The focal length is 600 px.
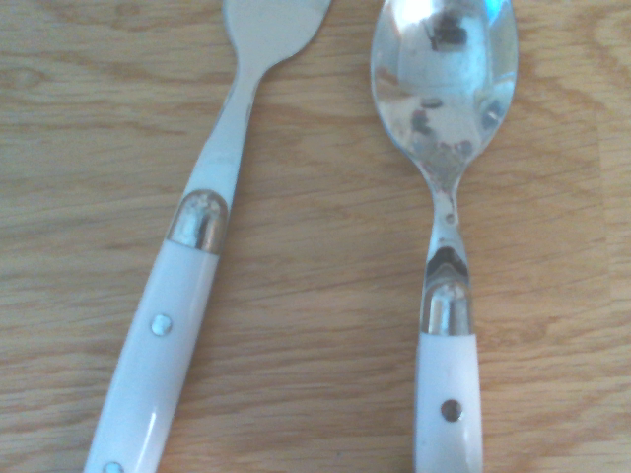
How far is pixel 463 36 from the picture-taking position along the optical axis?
14.5cm

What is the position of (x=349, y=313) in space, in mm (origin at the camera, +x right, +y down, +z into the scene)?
(9, 19, 150)

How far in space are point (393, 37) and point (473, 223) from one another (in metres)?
0.050

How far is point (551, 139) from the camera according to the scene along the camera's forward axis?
0.494 feet

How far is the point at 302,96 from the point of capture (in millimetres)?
152

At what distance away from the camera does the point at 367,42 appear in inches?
6.00

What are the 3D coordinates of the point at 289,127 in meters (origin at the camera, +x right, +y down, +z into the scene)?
(-0.007, -0.028, 0.152)

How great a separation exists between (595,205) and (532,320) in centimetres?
3.3

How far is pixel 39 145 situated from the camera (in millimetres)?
153

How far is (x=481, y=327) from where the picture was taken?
149mm

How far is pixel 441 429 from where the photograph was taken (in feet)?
0.439

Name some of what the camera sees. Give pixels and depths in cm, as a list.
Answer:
- fork (163, 325): 13.7 cm

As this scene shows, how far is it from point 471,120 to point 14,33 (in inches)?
4.64

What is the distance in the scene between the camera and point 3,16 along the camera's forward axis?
15.5cm

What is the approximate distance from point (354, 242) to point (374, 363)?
1.20 inches
